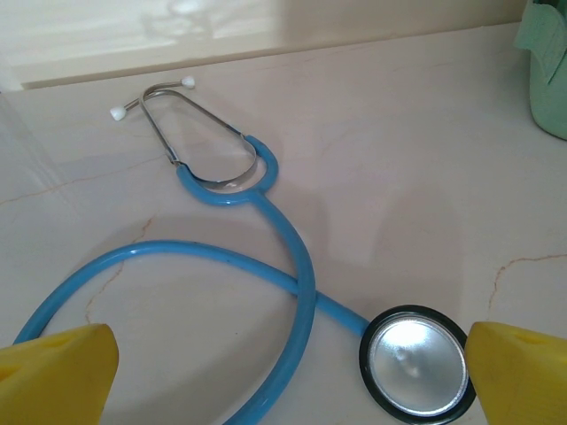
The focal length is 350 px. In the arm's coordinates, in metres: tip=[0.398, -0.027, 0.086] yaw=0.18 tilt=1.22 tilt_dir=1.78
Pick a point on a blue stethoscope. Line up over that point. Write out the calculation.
Blue stethoscope: pixel (306, 282)
Spot straight below the gripper: (302, 414)
Offset right in the image ≈ 0.004 m
Offset up in the image ≈ 0.055 m
Image right, in the arm's axes = (cos(yaw), sin(yaw)) = (cos(0.18), sin(0.18)) = (0.984, 0.179)
Image up, in the arm's axes = (-sin(yaw), cos(yaw)) = (-0.179, 0.984)
Move = offset right × image right + offset up × image up = 0.004 × (0.984, 0.179) + 0.055 × (-0.179, 0.984) = (-0.006, 0.055) m
Goal = tip + move = (0.398, -0.027) + (-0.006, 0.055) = (0.392, 0.028) m
Length of the move = √((-0.006)² + 0.055²) = 0.055 m
Lined up already (within 0.02 m)? 0.055 ≥ 0.02, so no
